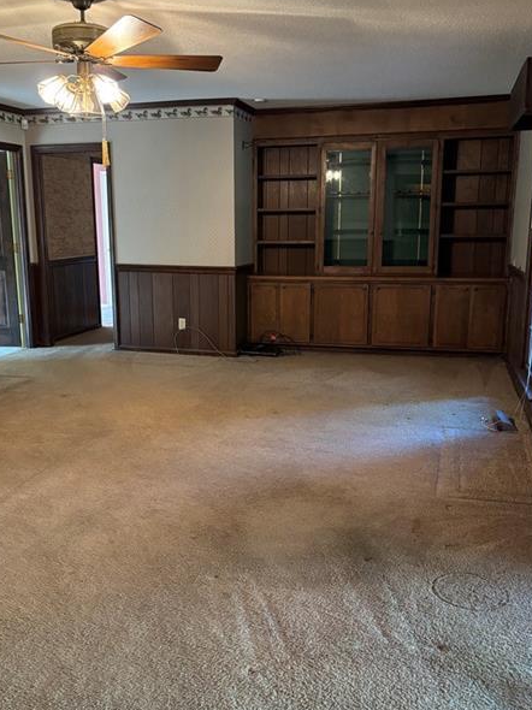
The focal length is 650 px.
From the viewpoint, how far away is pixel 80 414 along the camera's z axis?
4.40 metres

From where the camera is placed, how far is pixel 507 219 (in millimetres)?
6208

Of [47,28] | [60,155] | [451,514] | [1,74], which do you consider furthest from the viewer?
[60,155]

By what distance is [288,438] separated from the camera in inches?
156

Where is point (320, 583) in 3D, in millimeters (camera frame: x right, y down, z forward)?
(200, 837, 2383)

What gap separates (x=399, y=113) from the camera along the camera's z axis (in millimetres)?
6113

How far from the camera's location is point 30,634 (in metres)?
2.05

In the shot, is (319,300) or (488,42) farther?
(319,300)

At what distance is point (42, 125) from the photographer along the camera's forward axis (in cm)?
650

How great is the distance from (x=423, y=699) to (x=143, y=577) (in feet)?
3.53

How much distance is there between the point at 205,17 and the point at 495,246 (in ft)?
12.8

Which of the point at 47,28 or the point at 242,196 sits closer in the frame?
the point at 47,28

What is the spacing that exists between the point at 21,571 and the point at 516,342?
428cm

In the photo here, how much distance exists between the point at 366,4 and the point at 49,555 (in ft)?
9.68

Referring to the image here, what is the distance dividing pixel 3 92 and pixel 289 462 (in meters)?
4.18

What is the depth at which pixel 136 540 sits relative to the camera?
8.75 ft

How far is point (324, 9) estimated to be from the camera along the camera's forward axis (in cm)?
334

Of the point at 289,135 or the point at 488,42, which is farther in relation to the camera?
the point at 289,135

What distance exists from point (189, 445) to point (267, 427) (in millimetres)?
580

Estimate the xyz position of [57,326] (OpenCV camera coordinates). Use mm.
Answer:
(-2320, -312, 7160)

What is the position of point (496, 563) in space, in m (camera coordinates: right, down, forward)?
(0.88, 0.80, 2.53)

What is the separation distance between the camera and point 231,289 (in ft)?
20.6

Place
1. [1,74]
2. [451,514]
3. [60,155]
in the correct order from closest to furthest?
[451,514], [1,74], [60,155]
